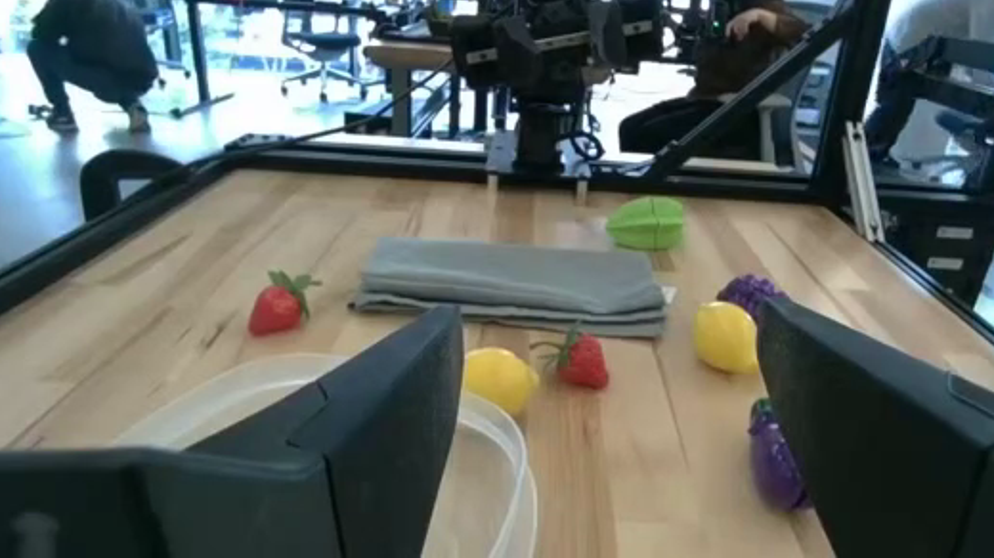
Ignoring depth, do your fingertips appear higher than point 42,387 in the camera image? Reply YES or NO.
YES
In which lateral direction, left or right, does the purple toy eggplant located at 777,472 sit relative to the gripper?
right
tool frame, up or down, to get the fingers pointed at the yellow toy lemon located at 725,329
down
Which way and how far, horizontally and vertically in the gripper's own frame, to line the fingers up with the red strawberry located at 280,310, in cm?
left 19.5 cm / down 14.5 cm
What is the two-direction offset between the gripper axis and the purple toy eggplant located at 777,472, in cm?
right 10.2 cm / down 16.7 cm
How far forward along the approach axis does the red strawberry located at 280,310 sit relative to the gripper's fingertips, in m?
~0.275 m
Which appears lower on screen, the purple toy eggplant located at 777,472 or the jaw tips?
the purple toy eggplant located at 777,472
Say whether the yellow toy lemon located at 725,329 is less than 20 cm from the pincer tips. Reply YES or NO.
NO
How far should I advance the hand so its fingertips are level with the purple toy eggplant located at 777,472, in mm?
~149 mm
